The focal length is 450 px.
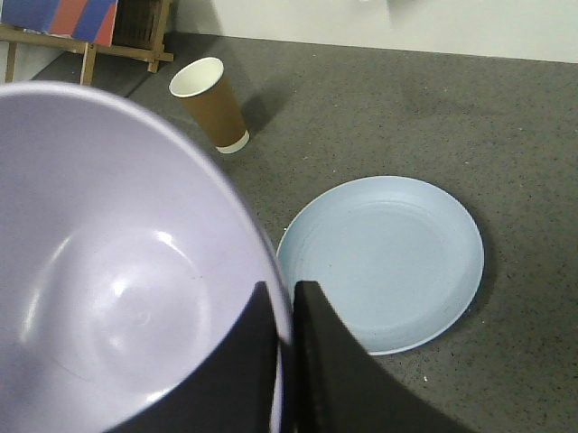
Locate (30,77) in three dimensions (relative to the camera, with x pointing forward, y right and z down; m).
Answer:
(1.213, -0.695, -0.322)

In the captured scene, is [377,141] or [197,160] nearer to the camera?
[197,160]

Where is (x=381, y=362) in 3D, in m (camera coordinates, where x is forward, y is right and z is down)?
(0.434, 0.088, 0.159)

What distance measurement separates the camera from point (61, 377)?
157mm

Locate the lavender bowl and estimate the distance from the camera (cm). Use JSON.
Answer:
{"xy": [118, 270], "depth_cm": 16.2}

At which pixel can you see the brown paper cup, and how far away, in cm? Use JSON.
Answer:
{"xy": [210, 105], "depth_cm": 65.3}

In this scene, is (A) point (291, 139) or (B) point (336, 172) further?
(A) point (291, 139)

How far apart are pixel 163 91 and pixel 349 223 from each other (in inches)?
22.82

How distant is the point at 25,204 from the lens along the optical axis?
0.500 ft

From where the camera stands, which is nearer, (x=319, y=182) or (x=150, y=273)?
(x=150, y=273)

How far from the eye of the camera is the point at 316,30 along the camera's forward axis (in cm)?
85.2

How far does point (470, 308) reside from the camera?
0.441 meters

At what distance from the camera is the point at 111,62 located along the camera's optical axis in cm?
113.1

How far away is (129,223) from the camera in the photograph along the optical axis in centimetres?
16.1

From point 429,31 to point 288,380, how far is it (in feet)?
2.360

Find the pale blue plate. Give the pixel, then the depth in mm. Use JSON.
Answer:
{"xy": [382, 262], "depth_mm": 499}

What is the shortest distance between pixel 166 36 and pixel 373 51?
0.579 metres

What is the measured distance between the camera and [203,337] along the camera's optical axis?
6.06 inches

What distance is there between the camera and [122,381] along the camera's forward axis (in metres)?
0.157

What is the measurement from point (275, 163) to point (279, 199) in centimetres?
7.7
